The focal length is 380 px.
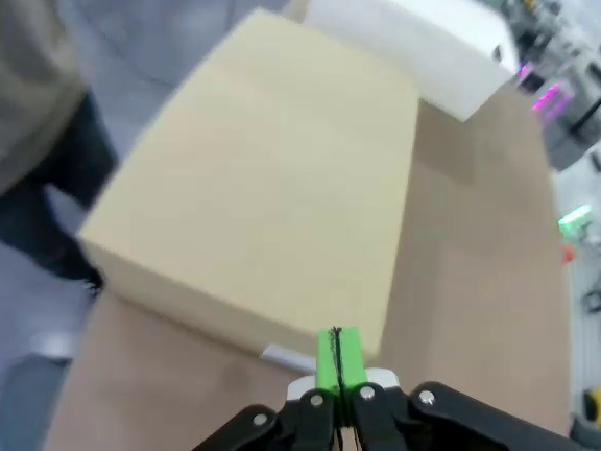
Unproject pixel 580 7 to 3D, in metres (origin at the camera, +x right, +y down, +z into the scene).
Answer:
(2.291, -1.876, 2.133)

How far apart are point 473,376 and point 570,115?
11.030 feet

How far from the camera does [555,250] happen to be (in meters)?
0.532

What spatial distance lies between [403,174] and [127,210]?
23.1 cm

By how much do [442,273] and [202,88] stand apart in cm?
34.3

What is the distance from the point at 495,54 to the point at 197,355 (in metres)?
0.713

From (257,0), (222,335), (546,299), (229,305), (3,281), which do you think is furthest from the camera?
(257,0)

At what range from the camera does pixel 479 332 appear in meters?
0.413

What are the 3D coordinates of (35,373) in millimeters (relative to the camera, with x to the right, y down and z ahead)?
(-828, 440, 902)

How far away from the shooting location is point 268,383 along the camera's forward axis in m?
0.325

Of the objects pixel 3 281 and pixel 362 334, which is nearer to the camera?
pixel 362 334

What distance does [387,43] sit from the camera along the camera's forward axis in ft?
1.803

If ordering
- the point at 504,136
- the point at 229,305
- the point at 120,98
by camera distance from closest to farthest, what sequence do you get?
the point at 229,305 → the point at 504,136 → the point at 120,98

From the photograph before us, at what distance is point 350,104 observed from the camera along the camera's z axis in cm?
35.5

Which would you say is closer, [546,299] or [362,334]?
[362,334]

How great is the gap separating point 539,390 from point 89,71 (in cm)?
213.2

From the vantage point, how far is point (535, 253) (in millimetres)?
512

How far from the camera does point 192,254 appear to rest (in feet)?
0.780

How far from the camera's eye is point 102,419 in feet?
0.880

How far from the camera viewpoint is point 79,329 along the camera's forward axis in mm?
1040

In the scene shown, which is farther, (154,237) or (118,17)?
(118,17)

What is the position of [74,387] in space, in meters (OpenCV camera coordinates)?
(-0.204, 0.141, 0.273)

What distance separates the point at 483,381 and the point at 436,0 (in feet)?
2.287
